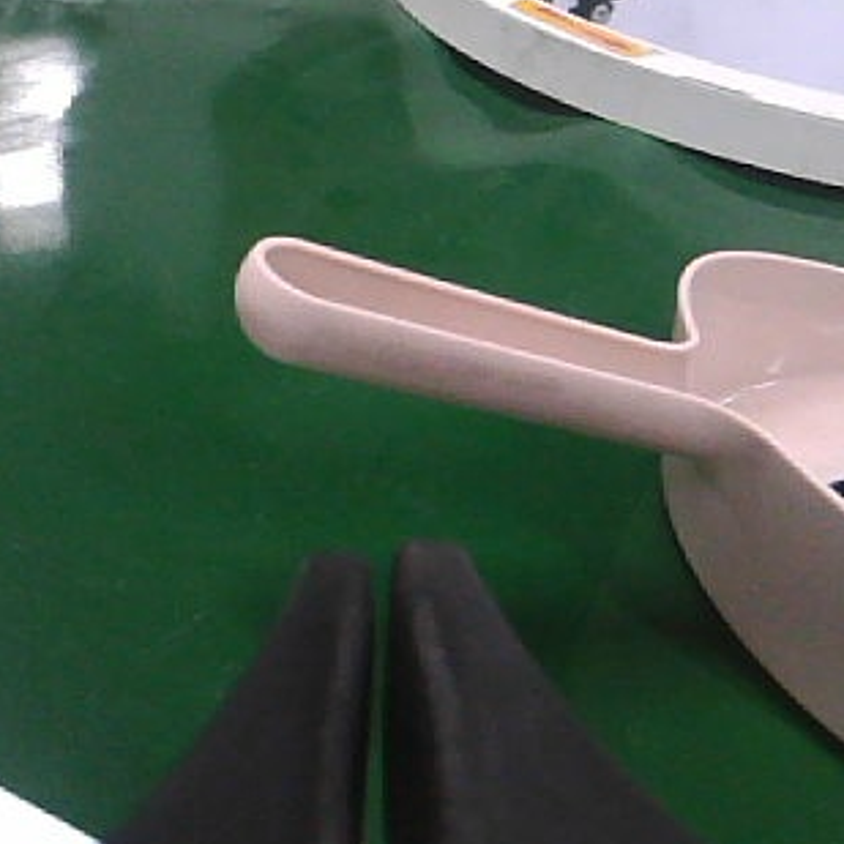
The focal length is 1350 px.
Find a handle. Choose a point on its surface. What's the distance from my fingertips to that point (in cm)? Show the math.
Where the fingertips would meet: at (377, 641), depth ≈ 12.0 cm
Handle: at (318, 307), depth ≈ 27.6 cm
Forward = object depth - fingertip depth = 27.6 - 12.0 = 15.6 cm
Right of the fingertips ≈ -1.2 cm
Down from the fingertips ≈ -3.0 cm
Straight-line distance = sqrt(forward^2 + right^2 + down^2) = sqrt(15.6^2 + (-1.2)^2 + (-3.0)^2) = 15.9 cm
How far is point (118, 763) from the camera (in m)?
0.283
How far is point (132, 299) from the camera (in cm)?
45.1
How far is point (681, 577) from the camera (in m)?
0.361
